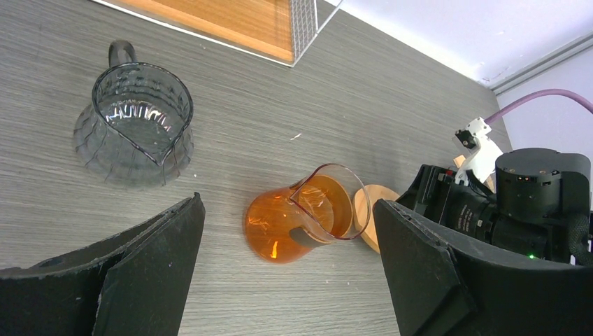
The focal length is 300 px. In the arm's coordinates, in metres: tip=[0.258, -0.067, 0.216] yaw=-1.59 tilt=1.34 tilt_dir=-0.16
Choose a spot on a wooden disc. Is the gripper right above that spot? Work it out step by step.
Wooden disc: pixel (377, 192)
Where the gripper would land: (193, 259)
Offset right in the picture ≈ 0.253 m
Offset up in the picture ≈ 0.112 m
Picture right, in the arm's axes = (cos(yaw), sin(yaw)) = (cos(-1.59), sin(-1.59)) = (-0.019, -1.000)
Picture up, in the arm's axes = (-sin(yaw), cos(yaw)) = (1.000, -0.019)
Move = offset right × picture right + offset up × picture up = 0.253 × (-0.019, -1.000) + 0.112 × (1.000, -0.019) = (0.107, -0.255) m
Goal = tip + move = (0.258, -0.067) + (0.107, -0.255) = (0.365, -0.322) m
Length of the move = √(0.107² + (-0.255)²) = 0.277 m
Lined up (within 0.02 m)? 0.277 ≥ 0.02, so no
